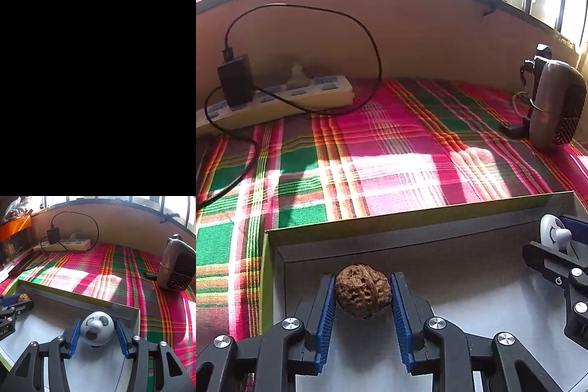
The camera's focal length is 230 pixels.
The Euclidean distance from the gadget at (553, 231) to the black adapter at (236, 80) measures 0.371m.
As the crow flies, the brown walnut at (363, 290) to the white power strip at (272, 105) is 0.258m.
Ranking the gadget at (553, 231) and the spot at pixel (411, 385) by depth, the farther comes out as the gadget at (553, 231).
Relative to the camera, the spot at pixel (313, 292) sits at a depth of 0.119m.
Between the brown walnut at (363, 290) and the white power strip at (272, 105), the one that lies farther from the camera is the white power strip.
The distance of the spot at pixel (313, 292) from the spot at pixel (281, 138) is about 0.183m.
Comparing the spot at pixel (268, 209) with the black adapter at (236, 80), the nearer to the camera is the spot at pixel (268, 209).
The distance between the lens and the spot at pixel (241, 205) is 0.161m.
